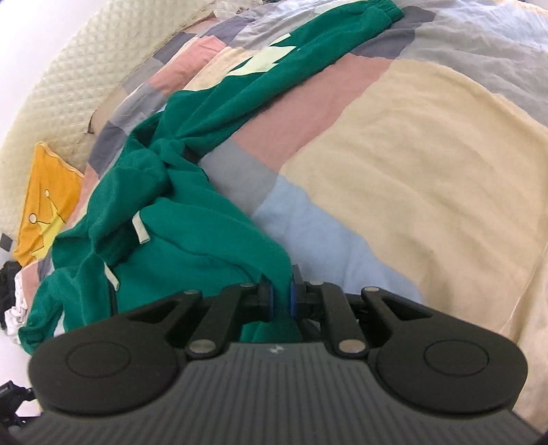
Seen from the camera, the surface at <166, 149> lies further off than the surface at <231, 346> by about 31.2 centimeters.
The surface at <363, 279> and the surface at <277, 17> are 77.8 centimeters apart.
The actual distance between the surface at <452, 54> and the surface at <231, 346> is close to 37.6 centimeters.
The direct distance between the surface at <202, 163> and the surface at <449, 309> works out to 37.9 centimeters.
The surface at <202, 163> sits 39.2 centimeters from the camera.
